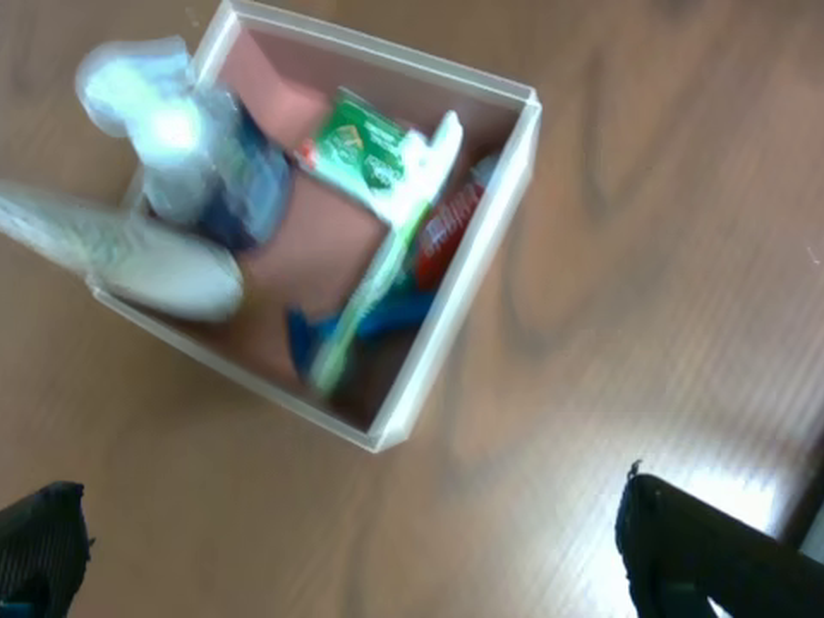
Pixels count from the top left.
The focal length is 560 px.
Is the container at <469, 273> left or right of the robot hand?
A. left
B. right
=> B
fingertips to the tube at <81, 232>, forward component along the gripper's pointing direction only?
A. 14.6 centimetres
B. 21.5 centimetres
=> A
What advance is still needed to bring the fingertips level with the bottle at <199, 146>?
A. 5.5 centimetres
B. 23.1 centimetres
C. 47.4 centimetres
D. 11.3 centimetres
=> B
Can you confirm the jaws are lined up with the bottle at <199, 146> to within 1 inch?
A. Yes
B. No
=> B
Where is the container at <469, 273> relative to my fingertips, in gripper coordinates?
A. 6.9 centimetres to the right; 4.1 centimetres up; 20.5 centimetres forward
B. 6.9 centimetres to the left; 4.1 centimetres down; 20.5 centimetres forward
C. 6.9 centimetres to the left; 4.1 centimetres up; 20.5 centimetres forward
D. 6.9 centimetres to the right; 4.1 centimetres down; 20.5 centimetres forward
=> D
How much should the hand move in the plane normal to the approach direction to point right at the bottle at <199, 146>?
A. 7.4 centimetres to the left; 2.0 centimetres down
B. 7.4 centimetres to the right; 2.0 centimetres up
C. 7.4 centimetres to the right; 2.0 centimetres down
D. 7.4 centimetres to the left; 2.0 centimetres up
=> D
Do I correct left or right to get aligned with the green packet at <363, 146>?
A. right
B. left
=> A
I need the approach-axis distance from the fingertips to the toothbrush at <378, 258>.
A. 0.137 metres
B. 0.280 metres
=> B
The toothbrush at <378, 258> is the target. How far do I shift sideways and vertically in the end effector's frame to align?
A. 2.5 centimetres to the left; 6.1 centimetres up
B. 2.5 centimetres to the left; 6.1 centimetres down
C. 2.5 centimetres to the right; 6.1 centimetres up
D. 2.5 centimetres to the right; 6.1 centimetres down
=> D
